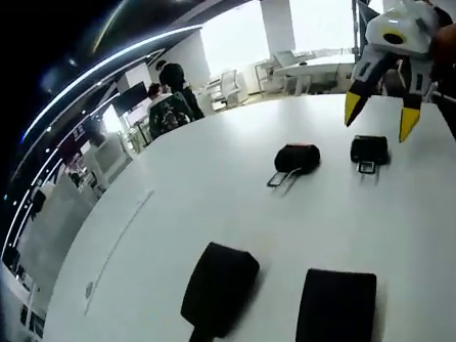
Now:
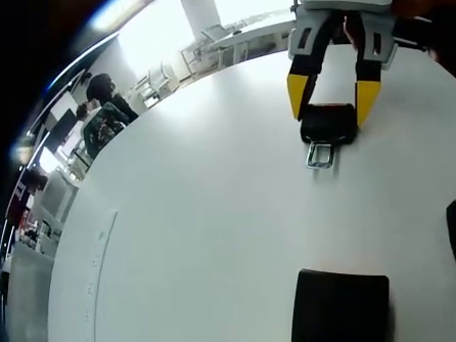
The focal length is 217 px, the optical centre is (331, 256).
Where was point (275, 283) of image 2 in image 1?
hidden
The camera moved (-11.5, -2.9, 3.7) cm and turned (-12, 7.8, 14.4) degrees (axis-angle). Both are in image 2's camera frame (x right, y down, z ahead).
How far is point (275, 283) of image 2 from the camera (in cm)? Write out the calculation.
Same point in image 1: hidden, so can't triangulate
Estimated depth ~ 14.9 cm
